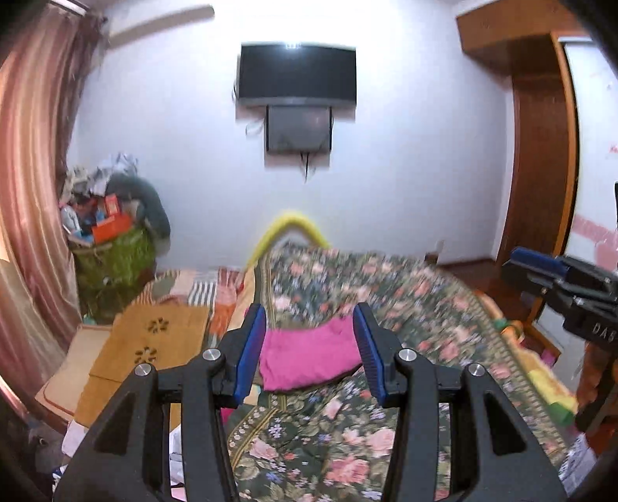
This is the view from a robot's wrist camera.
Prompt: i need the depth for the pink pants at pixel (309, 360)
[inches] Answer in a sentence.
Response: The pink pants at pixel (309, 360) sit about 19.4 inches away.

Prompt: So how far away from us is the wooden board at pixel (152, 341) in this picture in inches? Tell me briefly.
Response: Roughly 21.7 inches from the viewpoint.

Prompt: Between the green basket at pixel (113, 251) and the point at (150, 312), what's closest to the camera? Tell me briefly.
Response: Closer: the point at (150, 312)

